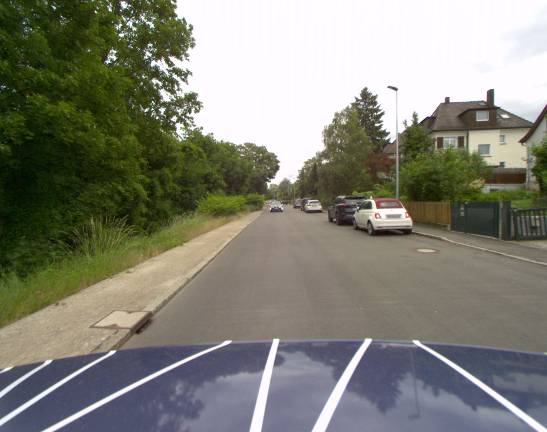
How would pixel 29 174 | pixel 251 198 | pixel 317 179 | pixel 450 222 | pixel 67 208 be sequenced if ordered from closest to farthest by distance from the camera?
pixel 29 174, pixel 450 222, pixel 67 208, pixel 251 198, pixel 317 179

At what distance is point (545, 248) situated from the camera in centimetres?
783

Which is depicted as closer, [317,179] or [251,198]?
[251,198]

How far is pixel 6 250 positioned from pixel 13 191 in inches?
68.8

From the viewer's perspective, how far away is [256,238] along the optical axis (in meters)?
12.1

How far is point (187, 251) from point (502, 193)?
20.2 metres

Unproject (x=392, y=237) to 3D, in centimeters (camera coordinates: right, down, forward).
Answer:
(494, 89, 1132)

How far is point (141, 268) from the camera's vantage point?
21.9 ft

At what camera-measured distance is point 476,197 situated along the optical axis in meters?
17.6

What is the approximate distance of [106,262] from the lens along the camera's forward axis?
6.30 meters

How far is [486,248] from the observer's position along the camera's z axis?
809 centimetres

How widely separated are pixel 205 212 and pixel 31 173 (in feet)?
33.4

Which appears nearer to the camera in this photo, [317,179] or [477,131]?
[477,131]

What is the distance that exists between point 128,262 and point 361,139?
4223cm

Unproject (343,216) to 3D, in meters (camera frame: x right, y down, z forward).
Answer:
(3.84, 0.01, 14.86)

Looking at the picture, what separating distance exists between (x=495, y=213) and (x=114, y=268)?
1086 cm

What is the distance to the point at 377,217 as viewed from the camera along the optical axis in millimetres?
10611

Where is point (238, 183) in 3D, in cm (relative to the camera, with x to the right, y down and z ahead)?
(-488, -459, 3813)

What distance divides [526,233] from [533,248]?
0.58 metres

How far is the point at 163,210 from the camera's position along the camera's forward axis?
819 inches

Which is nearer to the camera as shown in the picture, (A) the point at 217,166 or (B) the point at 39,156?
(B) the point at 39,156

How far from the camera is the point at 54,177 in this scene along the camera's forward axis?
307 inches

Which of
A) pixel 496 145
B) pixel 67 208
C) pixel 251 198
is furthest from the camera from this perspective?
pixel 251 198
